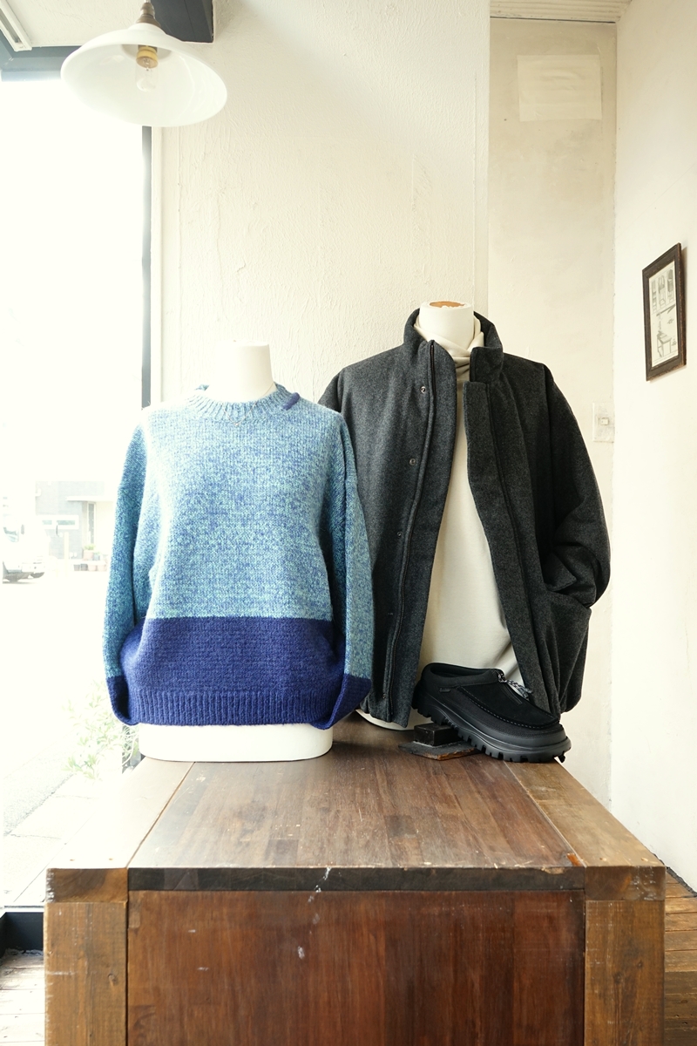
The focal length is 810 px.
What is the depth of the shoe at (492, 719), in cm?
139.0
